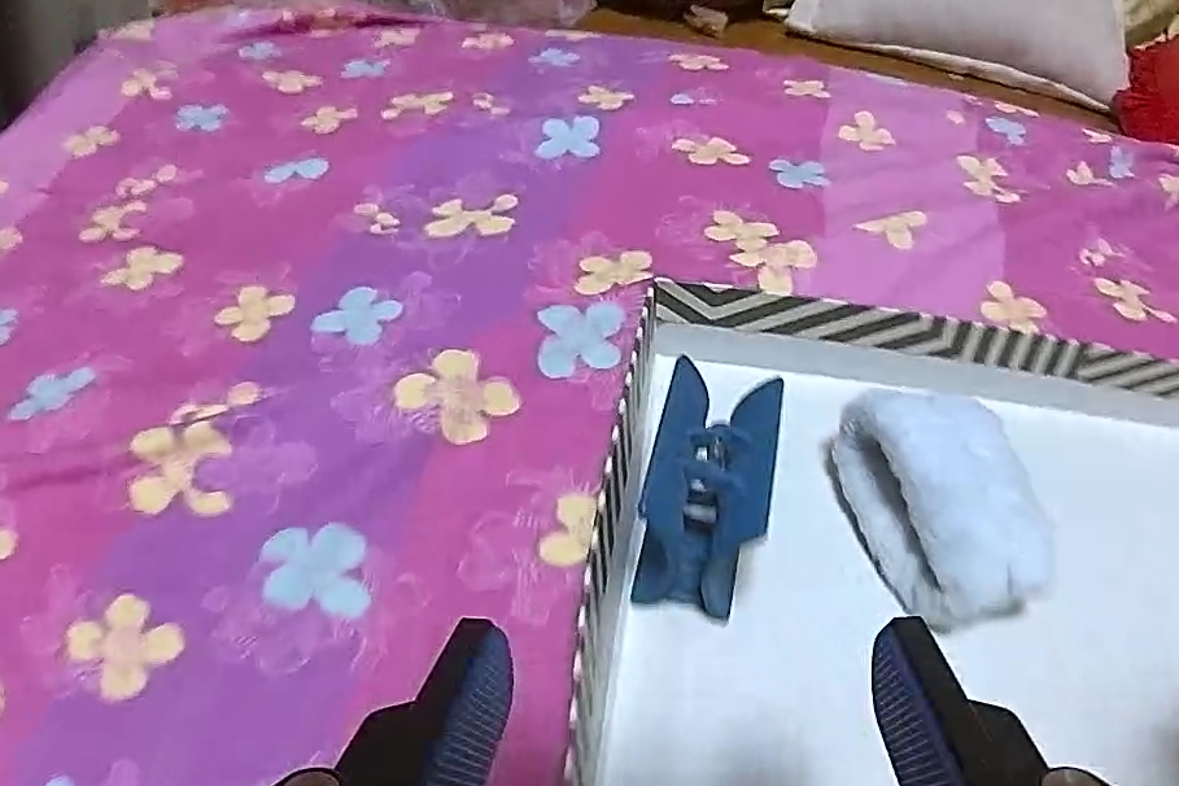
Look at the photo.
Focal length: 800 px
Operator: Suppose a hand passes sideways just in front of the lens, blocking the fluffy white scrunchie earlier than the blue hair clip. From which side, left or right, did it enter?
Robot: Right.
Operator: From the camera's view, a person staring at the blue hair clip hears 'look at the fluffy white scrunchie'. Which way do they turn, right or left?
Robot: Right.
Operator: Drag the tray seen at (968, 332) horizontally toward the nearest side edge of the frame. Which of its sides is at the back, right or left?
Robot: Left.
